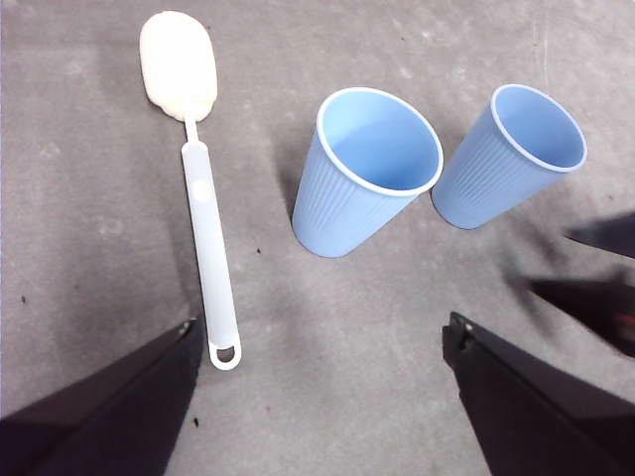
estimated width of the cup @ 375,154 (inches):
3.0
